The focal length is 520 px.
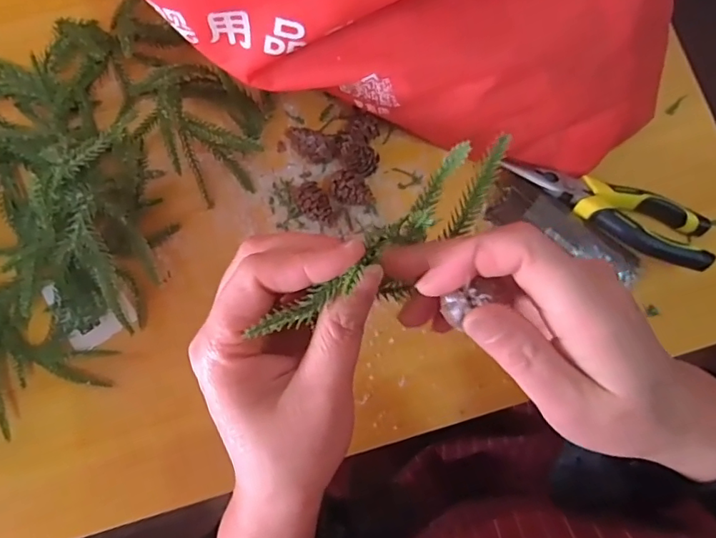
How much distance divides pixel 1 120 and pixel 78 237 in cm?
15.3

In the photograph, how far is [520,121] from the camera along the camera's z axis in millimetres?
344

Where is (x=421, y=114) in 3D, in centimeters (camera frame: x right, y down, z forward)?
(4.2, -10.3, 34.7)

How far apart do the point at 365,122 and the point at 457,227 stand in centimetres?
18.1

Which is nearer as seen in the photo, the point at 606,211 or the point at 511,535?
the point at 511,535

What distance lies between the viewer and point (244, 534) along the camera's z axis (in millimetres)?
213

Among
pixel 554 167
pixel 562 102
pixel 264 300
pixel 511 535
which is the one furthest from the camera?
pixel 554 167

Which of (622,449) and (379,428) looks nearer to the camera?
(622,449)

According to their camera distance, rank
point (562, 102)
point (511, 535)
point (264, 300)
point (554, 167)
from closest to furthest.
point (264, 300)
point (511, 535)
point (562, 102)
point (554, 167)

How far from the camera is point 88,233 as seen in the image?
322 millimetres

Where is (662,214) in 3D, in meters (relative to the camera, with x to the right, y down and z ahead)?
(0.226, -0.040, 0.388)

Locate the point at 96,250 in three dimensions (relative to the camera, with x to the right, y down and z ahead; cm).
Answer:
(-16.3, -1.1, 32.8)

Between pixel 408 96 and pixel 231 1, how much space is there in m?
0.121

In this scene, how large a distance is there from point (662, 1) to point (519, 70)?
4.24 inches

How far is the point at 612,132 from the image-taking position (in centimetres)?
36.2

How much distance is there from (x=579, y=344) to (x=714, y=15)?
898mm

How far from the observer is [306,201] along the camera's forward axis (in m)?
0.374

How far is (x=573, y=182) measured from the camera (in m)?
0.376

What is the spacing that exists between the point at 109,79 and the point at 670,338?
0.494 metres

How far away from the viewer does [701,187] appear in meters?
0.408

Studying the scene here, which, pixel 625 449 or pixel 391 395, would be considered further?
pixel 391 395

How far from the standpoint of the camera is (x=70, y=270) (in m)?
0.347

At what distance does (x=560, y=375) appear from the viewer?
18.5 centimetres
